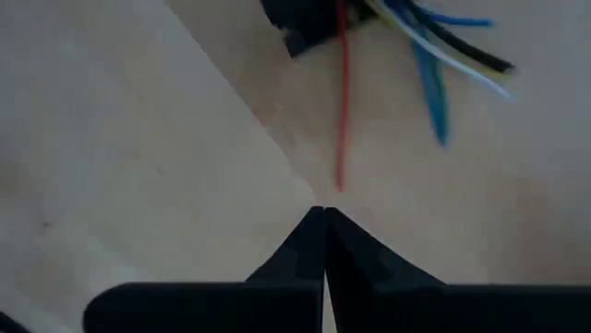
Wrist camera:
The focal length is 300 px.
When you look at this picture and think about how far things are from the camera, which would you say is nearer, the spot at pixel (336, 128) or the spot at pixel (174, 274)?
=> spot at pixel (336, 128)
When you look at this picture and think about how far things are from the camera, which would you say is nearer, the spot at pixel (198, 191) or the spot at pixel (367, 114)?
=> spot at pixel (367, 114)
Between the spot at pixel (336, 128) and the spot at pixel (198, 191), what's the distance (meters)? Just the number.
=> 0.076
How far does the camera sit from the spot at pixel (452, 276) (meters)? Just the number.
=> 0.153
